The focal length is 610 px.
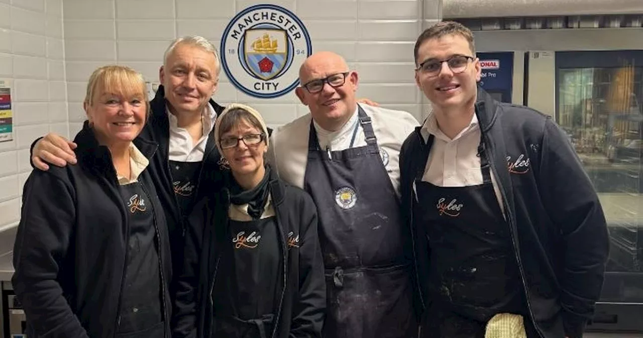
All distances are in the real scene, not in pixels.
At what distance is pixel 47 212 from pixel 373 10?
1.82 meters

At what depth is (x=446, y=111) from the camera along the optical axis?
1.78 metres

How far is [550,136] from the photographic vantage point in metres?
1.71

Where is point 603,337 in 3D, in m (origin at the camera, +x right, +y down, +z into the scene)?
(1.12, 0.67, 2.42)

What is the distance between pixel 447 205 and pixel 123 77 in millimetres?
983

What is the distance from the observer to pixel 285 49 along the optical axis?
287 centimetres

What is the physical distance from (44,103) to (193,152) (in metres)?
1.15

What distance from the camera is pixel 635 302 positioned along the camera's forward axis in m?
2.42

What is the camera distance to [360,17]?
2.84 meters

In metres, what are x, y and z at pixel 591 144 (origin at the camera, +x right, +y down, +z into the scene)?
(1.10, -0.10, 2.49)

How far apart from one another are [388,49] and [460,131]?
112 cm

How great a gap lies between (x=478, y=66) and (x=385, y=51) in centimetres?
110

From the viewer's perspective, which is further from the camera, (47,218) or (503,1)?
(503,1)

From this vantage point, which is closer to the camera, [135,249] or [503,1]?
[135,249]

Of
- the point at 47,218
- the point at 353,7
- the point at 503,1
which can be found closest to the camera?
the point at 47,218

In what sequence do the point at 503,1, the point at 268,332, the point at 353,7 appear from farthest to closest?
the point at 353,7 > the point at 503,1 > the point at 268,332

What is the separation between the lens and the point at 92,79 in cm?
165

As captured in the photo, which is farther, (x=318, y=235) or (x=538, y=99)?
(x=538, y=99)

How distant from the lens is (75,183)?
1.56m

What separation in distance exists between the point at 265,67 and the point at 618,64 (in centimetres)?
151

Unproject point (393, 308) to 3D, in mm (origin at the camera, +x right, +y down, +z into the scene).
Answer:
(232, 447, 1957)

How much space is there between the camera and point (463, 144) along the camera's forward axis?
1816mm

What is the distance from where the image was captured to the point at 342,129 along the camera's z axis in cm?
204
